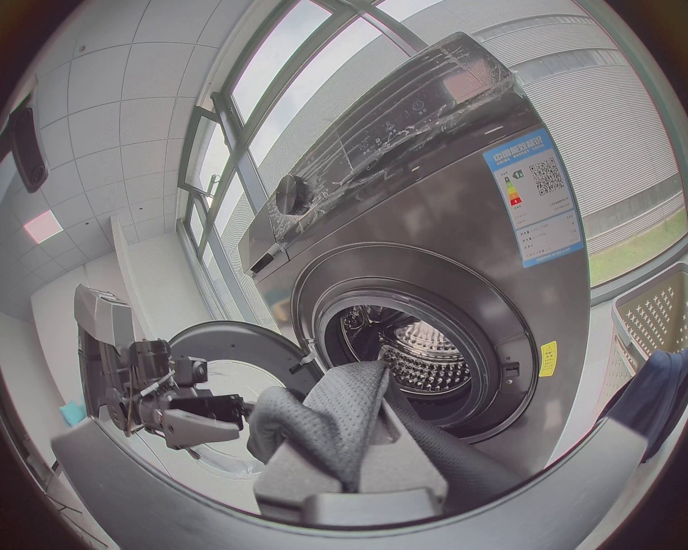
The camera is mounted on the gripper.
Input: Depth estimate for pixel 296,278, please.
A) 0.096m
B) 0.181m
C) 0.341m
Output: C)
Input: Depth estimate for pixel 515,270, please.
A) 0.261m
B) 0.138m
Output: B)
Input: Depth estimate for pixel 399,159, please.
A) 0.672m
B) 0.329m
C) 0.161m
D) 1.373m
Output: C)
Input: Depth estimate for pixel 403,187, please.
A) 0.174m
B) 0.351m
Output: A)
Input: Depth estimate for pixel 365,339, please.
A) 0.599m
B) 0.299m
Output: A)
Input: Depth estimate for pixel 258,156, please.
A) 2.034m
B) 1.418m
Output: B)
